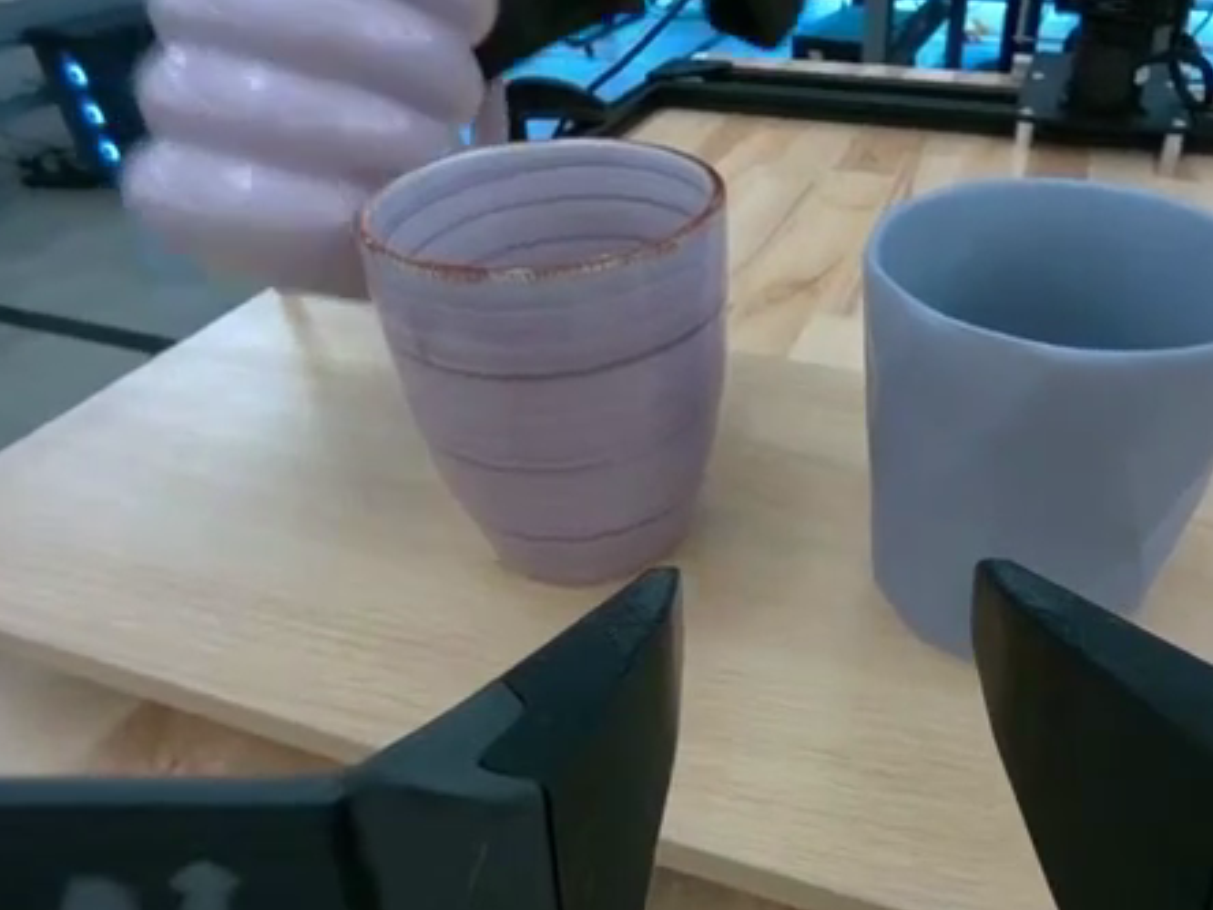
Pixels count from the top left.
(1) Is a leftward sweep from the image centre the one that risks meeting the dusty blue ceramic mug at (1080, 304)?
Solution: no
(2) From the camera, which is not to the right of the other, the purple mug at (542, 244) or the dusty blue ceramic mug at (1080, 304)?
Solution: the purple mug
